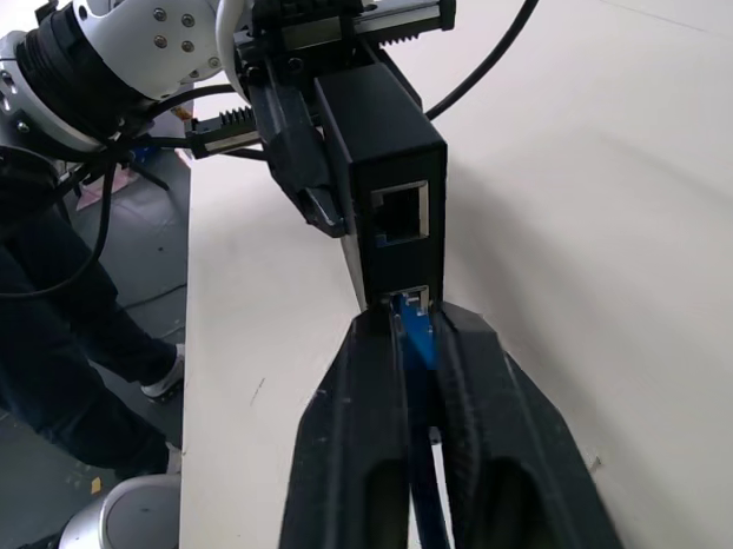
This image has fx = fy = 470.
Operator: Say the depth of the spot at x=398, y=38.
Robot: 14.4 cm
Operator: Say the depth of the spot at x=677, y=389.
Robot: 16.9 cm
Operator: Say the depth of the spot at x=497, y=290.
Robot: 22.2 cm
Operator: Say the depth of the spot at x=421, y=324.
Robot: 9.1 cm
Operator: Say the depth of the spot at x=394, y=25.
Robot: 14.1 cm
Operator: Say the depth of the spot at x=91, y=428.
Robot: 87.7 cm
